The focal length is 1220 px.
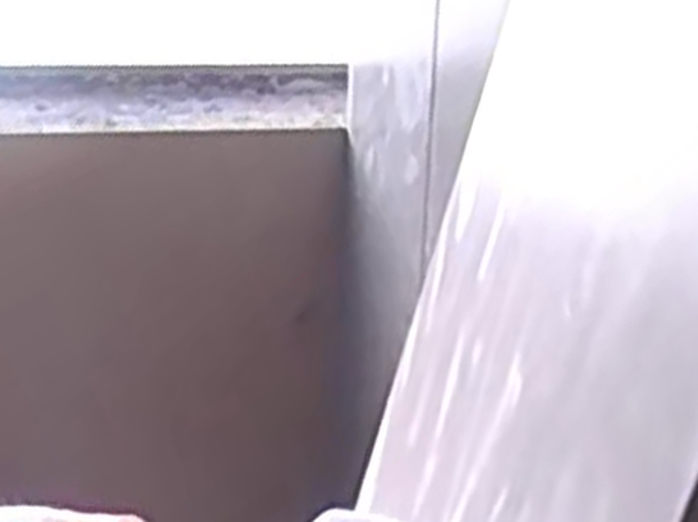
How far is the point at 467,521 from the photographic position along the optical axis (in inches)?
8.52

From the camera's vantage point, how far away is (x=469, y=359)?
0.240 metres

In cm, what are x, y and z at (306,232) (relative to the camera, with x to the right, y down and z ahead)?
(-2.6, -1.8, 74.1)

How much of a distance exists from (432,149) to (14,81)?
0.415 meters

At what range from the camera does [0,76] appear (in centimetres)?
86.8

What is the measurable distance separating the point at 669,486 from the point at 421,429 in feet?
0.418

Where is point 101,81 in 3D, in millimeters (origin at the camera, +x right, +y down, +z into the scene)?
(-180, -131, 879)

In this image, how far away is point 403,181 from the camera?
2.053ft

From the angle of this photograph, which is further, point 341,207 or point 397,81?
point 341,207

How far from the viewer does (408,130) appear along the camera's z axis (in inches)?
24.24

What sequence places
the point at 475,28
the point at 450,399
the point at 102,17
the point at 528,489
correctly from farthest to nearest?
the point at 102,17, the point at 475,28, the point at 450,399, the point at 528,489

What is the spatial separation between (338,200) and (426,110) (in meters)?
0.178

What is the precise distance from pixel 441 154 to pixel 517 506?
0.382 metres

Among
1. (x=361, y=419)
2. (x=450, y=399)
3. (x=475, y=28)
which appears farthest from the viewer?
(x=361, y=419)

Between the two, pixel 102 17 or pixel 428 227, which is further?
pixel 102 17

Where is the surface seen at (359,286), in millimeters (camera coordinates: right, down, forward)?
(6, 15, 729)

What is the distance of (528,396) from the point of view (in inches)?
7.81

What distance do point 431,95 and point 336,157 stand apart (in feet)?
0.582

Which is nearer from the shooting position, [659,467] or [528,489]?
[659,467]

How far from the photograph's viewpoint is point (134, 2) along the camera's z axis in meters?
1.709

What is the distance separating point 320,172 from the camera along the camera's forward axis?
742mm

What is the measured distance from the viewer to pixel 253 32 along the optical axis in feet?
5.233

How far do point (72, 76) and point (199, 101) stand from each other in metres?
0.099
